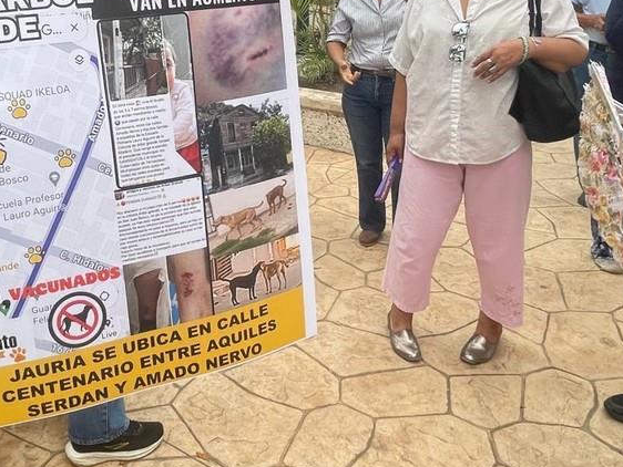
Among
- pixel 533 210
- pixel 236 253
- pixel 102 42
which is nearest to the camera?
pixel 102 42

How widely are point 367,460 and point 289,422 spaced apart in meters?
0.36

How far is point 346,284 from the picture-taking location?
3.80 metres

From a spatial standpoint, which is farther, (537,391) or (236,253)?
(537,391)

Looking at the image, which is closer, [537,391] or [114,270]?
[114,270]

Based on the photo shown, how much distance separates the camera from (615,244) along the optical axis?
6.75 ft

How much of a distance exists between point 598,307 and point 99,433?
2539 millimetres

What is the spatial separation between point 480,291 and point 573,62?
1243 mm

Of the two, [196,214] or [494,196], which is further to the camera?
[494,196]

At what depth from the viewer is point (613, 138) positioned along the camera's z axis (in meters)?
1.72

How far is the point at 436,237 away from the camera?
9.47ft

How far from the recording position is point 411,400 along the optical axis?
2894 millimetres

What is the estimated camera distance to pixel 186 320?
1.05 metres

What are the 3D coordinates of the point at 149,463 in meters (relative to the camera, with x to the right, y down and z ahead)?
(-0.61, 0.84, 2.56)

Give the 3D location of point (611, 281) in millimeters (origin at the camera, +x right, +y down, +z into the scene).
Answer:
(1660, 247, 3841)

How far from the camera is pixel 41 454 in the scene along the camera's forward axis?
256 centimetres

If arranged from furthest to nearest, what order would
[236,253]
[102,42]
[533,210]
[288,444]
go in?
[533,210]
[288,444]
[236,253]
[102,42]

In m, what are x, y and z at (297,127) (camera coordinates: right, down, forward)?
(-0.02, -0.17, 1.06)

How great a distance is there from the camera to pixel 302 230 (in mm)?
1123

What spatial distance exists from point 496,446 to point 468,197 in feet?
3.17

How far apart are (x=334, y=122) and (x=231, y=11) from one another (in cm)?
495

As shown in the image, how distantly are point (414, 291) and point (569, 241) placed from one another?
5.68 feet

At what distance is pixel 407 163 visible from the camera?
9.54 feet
